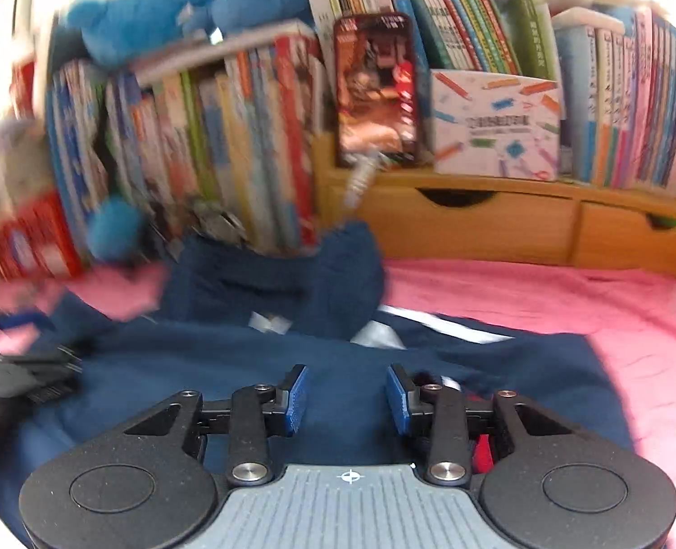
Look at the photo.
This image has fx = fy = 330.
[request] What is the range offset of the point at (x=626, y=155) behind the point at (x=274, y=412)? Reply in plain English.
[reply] Just about 14.2 cm.
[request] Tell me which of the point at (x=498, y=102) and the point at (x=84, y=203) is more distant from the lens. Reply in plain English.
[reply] The point at (x=84, y=203), I'd say.
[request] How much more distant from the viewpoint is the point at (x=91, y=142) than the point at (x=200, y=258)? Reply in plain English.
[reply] by 5.7 cm
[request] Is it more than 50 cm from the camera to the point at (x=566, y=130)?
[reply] no
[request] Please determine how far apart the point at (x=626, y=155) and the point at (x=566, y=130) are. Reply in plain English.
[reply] I'd say 7.4 cm.
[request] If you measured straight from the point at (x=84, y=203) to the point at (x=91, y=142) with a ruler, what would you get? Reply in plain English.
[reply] The distance is about 8.2 cm.
